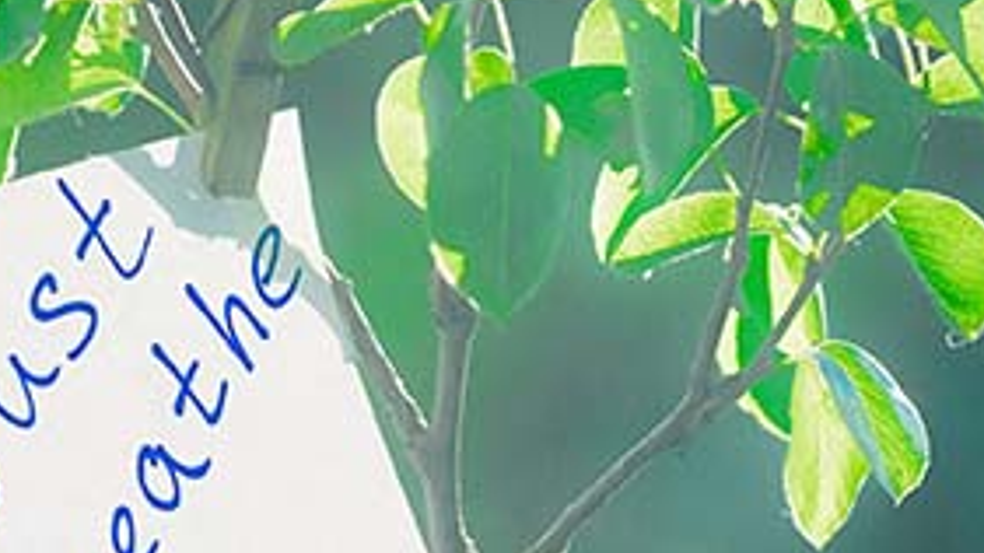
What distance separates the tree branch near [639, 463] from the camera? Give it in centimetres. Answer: 55.6 centimetres.
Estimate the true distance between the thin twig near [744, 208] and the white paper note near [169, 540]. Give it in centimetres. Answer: 9.7 centimetres.
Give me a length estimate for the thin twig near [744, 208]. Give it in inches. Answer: 2.2 inches.
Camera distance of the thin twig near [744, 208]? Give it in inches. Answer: 20.4 inches.
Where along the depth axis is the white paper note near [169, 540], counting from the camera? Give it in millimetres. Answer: 533 millimetres.
